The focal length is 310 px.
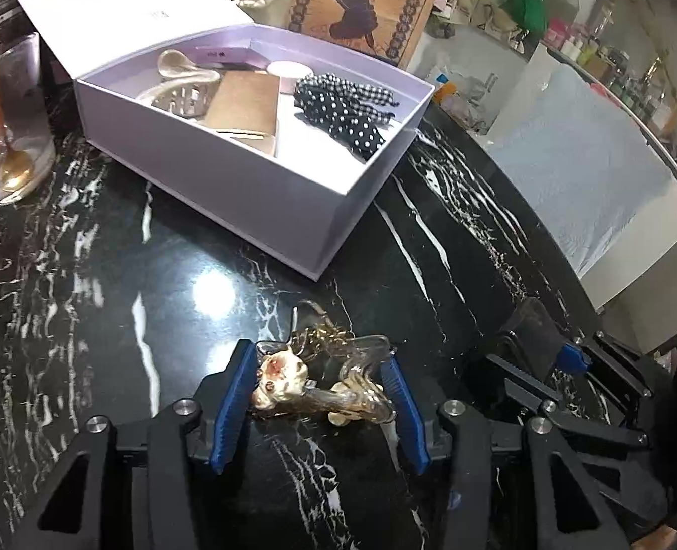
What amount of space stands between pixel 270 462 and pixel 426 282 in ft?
0.43

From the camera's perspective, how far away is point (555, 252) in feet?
0.84

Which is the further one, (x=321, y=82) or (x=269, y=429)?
(x=321, y=82)

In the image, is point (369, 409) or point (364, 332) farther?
point (364, 332)

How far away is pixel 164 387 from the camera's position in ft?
0.36

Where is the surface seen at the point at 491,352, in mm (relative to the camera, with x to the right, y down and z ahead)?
(77, 39, 137)

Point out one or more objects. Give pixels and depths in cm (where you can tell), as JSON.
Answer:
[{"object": "open lilac box", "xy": [267, 190], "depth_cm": 12.8}, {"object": "black polka-dot scrunchie", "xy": [343, 114], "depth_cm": 22.3}, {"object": "black marble table", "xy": [66, 280], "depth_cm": 11.7}, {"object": "drinking glass", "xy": [1, 125]}, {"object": "tan wallet", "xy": [245, 107], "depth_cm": 16.5}]

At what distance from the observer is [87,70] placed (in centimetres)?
13.1

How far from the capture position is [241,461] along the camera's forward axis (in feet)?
0.34

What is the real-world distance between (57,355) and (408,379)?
155mm

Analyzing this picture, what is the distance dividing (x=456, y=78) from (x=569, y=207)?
5.190 ft

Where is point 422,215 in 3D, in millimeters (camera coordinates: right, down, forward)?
(62, -43, 217)

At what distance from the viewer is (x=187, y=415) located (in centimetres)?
7.0

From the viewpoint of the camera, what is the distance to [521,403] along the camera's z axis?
0.374ft

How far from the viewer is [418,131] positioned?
11.74 inches

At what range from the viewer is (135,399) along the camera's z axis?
103 millimetres

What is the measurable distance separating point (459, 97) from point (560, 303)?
189.8 cm
